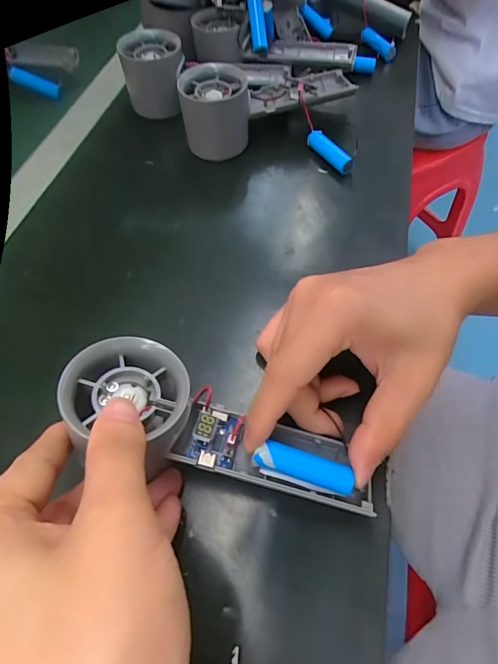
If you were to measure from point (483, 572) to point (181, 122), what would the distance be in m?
0.469

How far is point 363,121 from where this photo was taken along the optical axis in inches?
23.40

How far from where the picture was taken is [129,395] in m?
0.195

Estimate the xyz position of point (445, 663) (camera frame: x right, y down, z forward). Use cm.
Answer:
(16.5, 27.9, 33.9)

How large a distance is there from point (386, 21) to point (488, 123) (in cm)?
39.6

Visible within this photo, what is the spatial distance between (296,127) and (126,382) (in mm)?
281

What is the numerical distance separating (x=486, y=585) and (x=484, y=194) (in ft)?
4.590

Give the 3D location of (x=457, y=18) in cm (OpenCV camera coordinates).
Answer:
(28.3, -42.6, 54.6)

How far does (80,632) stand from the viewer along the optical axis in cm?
9.9

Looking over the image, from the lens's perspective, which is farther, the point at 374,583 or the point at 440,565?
the point at 440,565

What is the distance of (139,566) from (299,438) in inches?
4.71

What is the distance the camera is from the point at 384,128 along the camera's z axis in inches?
24.91

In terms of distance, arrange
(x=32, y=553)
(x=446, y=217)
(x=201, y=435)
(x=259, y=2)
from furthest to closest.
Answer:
(x=446, y=217), (x=259, y=2), (x=201, y=435), (x=32, y=553)

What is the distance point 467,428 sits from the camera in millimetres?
397

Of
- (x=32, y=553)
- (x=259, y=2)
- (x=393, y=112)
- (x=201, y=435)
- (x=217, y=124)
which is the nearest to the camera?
(x=32, y=553)

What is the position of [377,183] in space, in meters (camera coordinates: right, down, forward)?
(0.254, -0.294, 0.795)

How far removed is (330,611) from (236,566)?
1.96 inches

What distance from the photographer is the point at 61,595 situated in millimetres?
106

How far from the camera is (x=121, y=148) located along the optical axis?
0.378m

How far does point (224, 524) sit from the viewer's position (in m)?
0.212

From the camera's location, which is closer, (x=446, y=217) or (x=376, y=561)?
(x=376, y=561)

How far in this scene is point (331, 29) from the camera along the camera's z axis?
438 mm

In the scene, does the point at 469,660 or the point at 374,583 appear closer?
the point at 374,583
